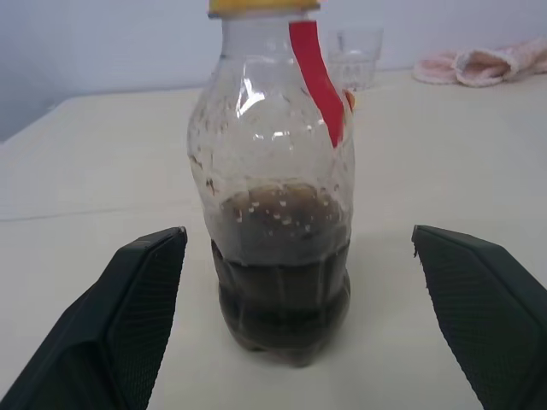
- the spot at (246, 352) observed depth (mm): 160
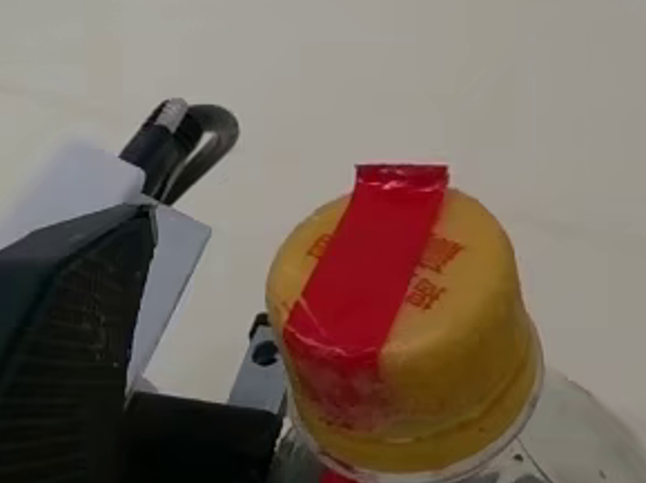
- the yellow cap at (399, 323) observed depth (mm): 89
